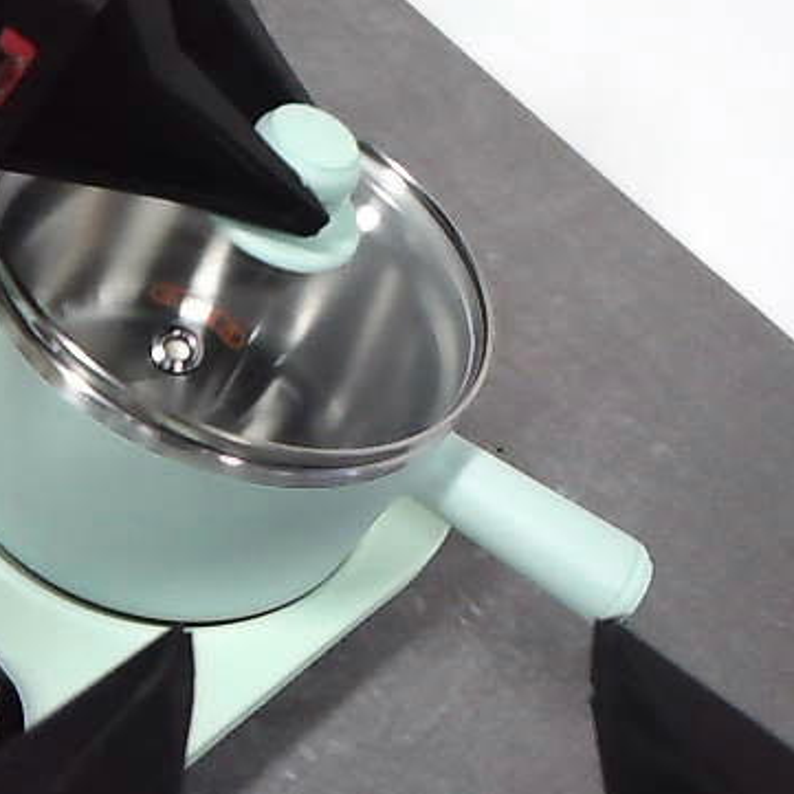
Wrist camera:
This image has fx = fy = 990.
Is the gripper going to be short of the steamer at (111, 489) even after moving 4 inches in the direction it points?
yes
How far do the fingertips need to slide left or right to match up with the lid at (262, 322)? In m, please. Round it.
0.04 to the left
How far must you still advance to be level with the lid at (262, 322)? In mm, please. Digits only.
221
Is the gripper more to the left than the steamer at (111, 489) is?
no
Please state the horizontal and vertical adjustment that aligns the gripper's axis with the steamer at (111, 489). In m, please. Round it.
0.08 to the left; 0.04 down
